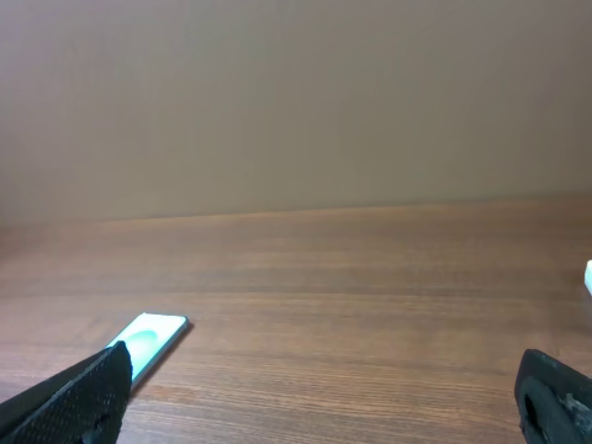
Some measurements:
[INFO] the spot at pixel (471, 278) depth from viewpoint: 41.6cm
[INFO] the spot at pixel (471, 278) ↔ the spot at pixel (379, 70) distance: 30.9cm
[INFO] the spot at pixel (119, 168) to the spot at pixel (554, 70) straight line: 70.8cm
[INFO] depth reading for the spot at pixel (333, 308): 41.7cm
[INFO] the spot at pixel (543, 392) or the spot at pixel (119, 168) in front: the spot at pixel (543, 392)
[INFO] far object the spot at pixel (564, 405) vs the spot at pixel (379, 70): the spot at pixel (379, 70)
